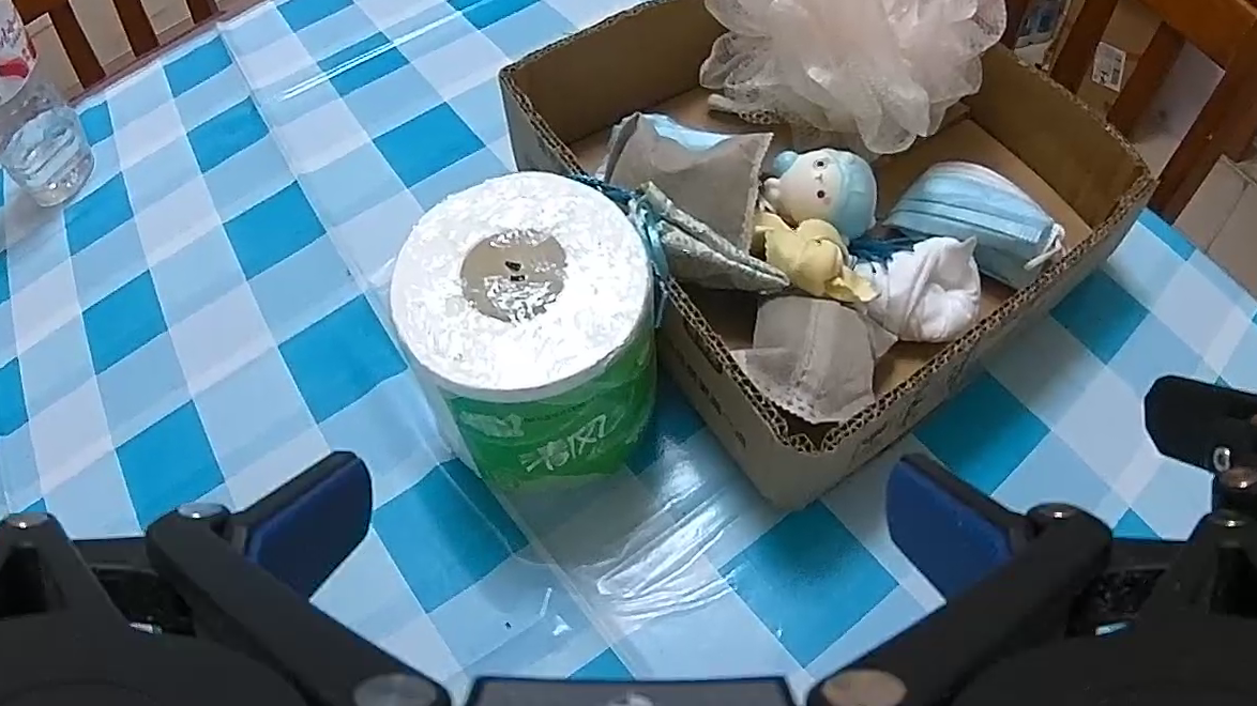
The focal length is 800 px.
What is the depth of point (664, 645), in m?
0.30
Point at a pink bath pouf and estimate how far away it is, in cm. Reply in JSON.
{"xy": [852, 34], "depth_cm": 37.0}
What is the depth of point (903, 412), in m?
0.31
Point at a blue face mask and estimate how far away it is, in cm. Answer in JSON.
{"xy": [980, 217], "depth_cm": 37.0}
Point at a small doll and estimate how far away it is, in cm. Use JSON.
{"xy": [815, 205], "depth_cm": 37.4}
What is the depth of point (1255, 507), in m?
0.09
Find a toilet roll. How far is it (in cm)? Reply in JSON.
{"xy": [525, 324], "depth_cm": 28.3}
